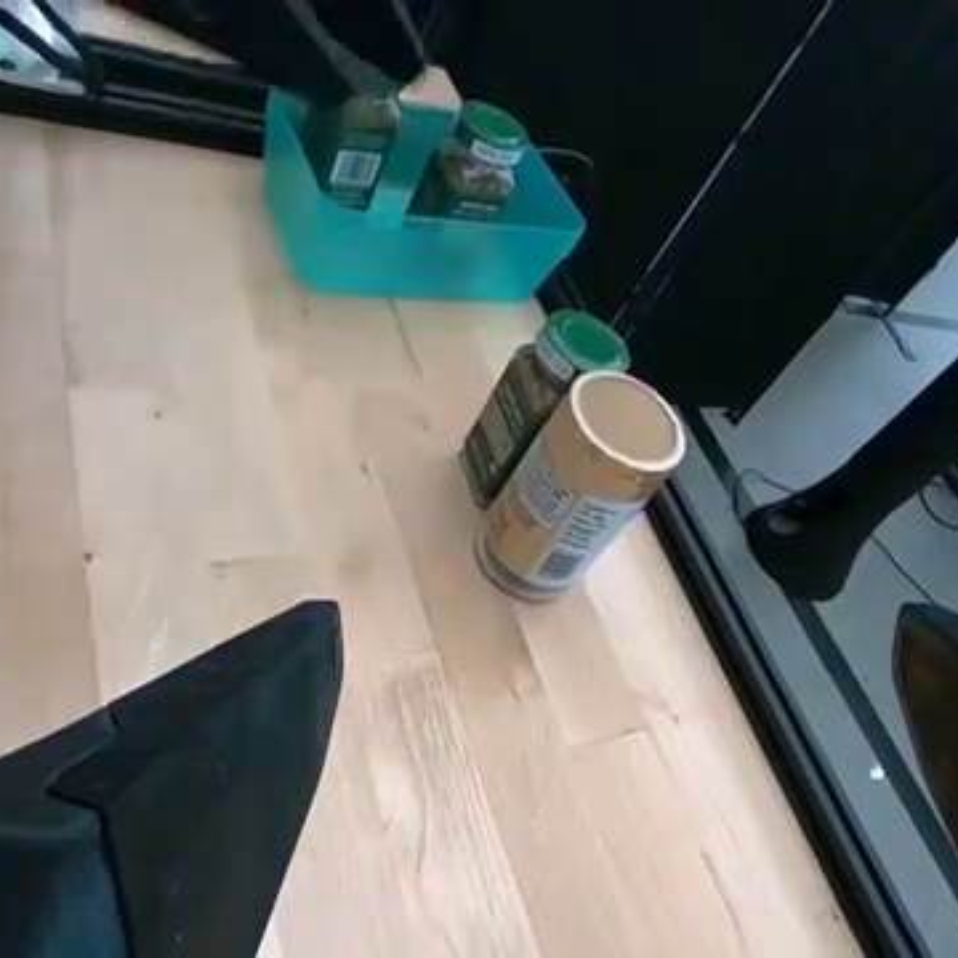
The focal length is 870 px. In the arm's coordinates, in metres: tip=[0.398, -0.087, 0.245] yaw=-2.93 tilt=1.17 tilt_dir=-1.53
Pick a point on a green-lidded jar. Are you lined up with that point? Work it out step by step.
Green-lidded jar: pixel (578, 347)
Going straight down, the gripper lands: below the picture
Offset right in the picture ~ 0.067 m
Offset up in the picture ~ 0.268 m
Picture right, in the arm's axes = (cos(yaw), sin(yaw)) = (cos(-2.93), sin(-2.93)) = (-0.978, -0.210)
Picture up, in the arm's axes = (-sin(yaw), cos(yaw)) = (0.210, -0.978)
Move = offset right * picture right + offset up * picture up = 0.067 * (-0.978, -0.210) + 0.268 * (0.210, -0.978) = (-0.009, -0.276) m
New position = tip + move = (0.398, -0.087) + (-0.009, -0.276) = (0.389, -0.363) m
Distance to move = sqrt((-0.009)**2 + (-0.276)**2) = 0.276 m
Lined up (within 0.02 m)? 0.276 >= 0.02, so no
